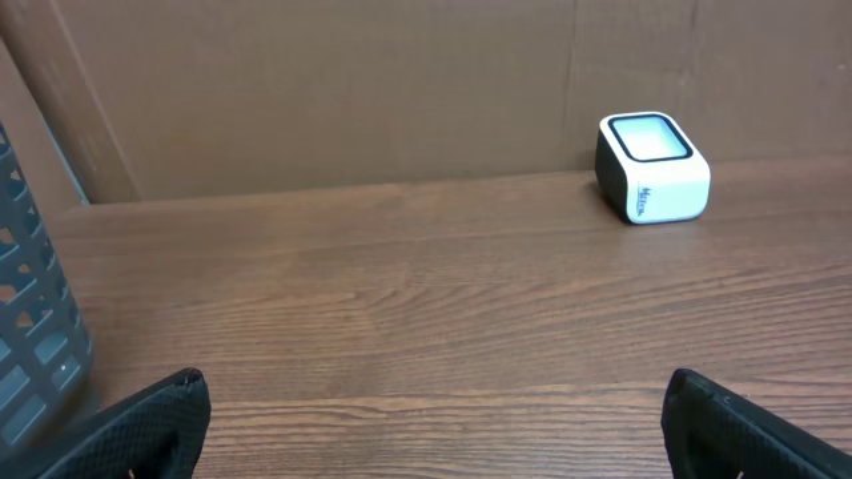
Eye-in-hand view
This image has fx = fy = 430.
Operator question: is the white barcode scanner on the right of the gripper?
yes

How far forward, along the gripper's axis, is the white barcode scanner from the tips of the jaws? Roughly is fine.
37 cm

